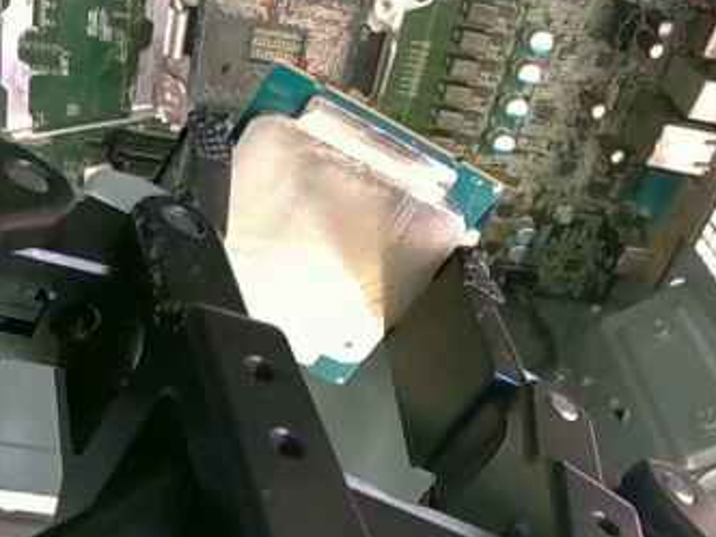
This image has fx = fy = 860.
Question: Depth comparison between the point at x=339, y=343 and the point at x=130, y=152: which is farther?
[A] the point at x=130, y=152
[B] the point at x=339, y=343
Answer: A

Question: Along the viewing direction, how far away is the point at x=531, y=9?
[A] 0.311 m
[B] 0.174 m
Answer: A

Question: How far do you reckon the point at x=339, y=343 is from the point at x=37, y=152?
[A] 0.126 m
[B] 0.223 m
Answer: B

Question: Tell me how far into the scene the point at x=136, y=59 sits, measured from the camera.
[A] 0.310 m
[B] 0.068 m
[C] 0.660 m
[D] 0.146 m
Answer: A

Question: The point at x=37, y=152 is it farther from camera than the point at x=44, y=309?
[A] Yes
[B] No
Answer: A

